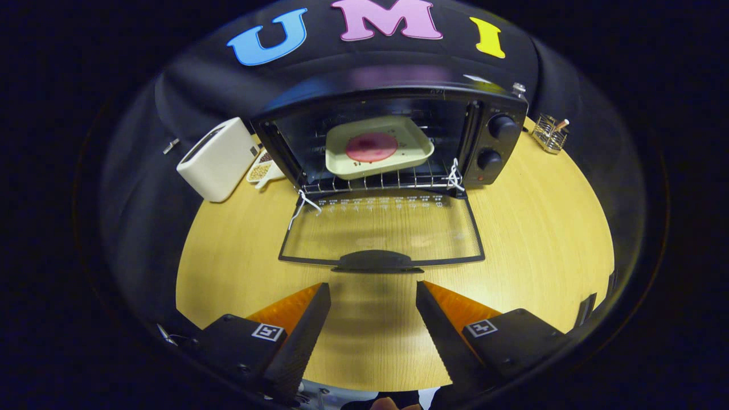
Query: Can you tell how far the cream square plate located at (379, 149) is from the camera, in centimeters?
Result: 24.6
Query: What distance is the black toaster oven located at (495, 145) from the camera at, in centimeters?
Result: 18.6
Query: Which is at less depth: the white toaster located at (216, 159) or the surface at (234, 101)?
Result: white toaster located at (216, 159)
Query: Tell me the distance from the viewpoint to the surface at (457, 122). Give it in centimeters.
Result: 20.1
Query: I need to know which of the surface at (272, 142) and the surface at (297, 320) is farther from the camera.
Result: surface at (272, 142)
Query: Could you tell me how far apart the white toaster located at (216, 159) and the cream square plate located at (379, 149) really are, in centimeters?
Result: 37.2
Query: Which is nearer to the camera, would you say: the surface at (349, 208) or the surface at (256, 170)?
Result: surface at (349, 208)
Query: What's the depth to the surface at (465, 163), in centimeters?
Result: 22.9
